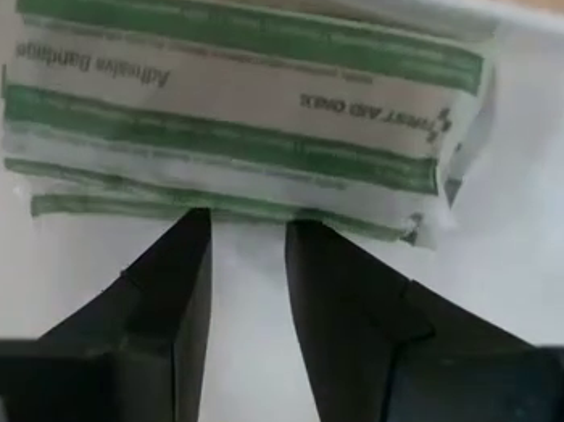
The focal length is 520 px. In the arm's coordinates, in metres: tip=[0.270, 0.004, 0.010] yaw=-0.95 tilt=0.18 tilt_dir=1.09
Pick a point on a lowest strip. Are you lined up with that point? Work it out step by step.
Lowest strip: at (223, 205)
Going straight down, the gripper lands at: (258, 225)
Gap right in the image ≈ -0.008 m
Gap up in the image ≈ 0.004 m
Image right, in the arm's axes = (cos(yaw), sin(yaw)) = (cos(-0.95), sin(-0.95)) = (0.582, -0.813)
Image up, in the arm's axes = (-sin(yaw), cos(yaw)) = (0.813, 0.582)
Move = gap right × image right + gap up × image up = -0.008 × (0.582, -0.813) + 0.004 × (0.813, 0.582) = (-0.001, 0.009) m
Goal = tip + move = (0.270, 0.004) + (-0.001, 0.009) = (0.269, 0.013) m
Length of the move = √((-0.001)² + 0.009²) = 0.009 m
Lined up (within 0.02 m)? 0.009 < 0.02, so yes
